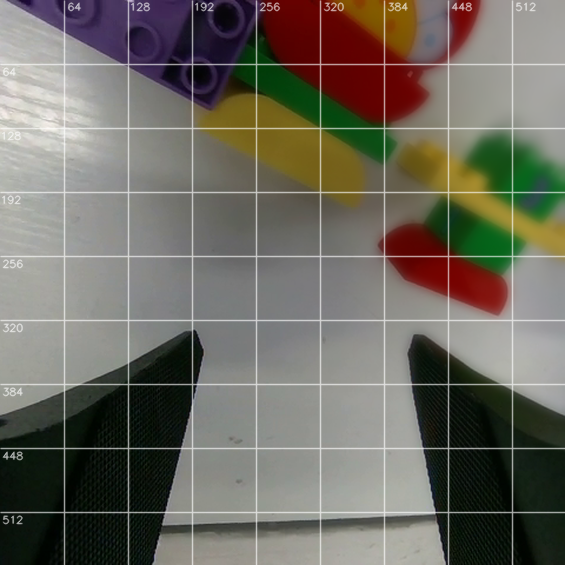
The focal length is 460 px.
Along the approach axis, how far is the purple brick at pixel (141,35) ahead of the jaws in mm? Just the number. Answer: 42
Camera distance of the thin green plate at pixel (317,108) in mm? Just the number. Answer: 148
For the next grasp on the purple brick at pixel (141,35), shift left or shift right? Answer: left
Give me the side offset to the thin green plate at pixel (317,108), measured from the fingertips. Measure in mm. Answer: right by 4
